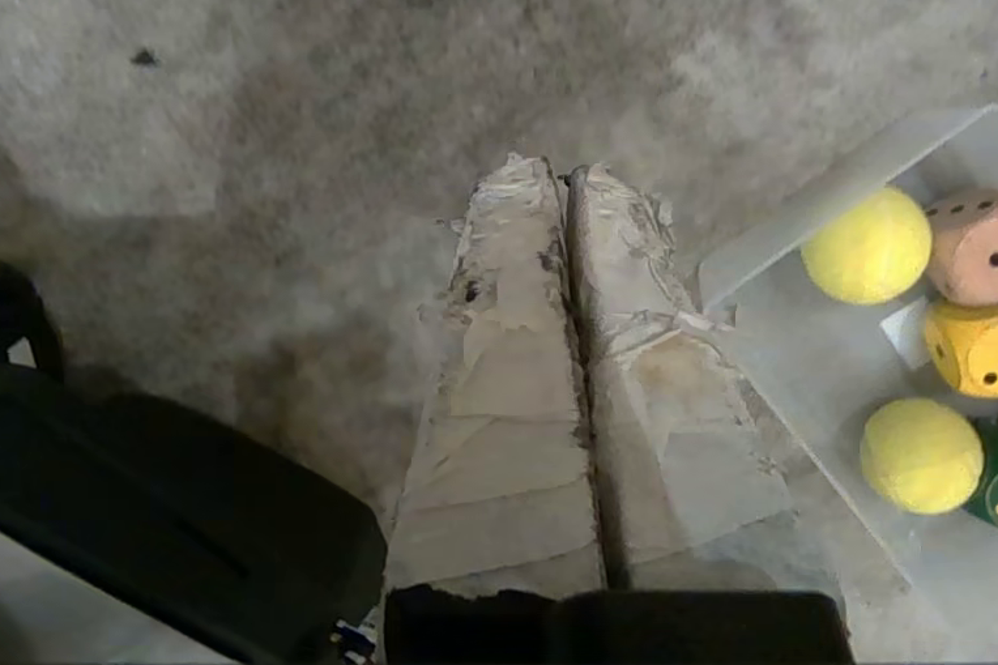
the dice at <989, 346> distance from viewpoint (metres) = 0.442
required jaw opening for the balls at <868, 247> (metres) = 0.062
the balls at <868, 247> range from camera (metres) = 0.424
